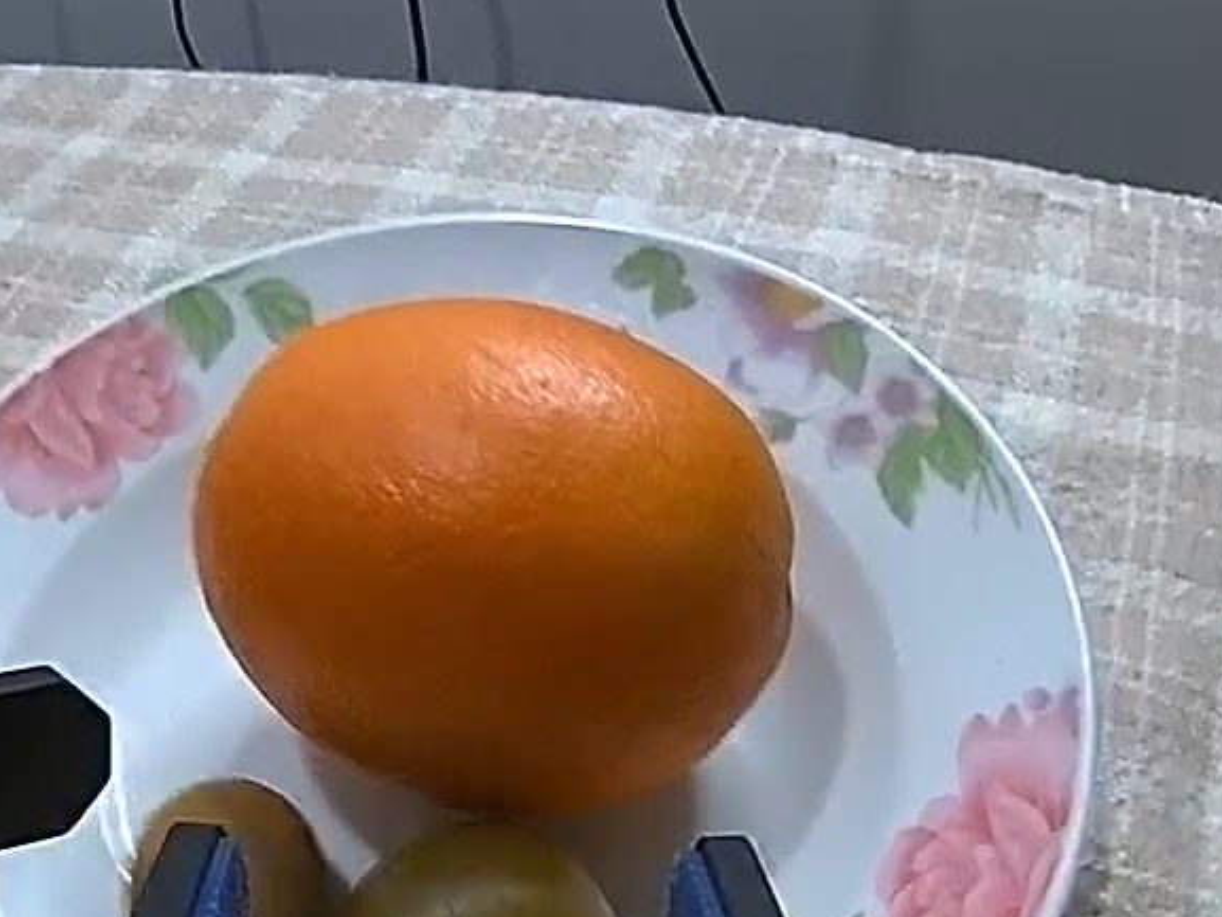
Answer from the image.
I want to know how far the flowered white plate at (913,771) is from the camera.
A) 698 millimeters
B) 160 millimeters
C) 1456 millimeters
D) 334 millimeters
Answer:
B
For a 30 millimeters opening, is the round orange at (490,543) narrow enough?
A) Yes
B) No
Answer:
B
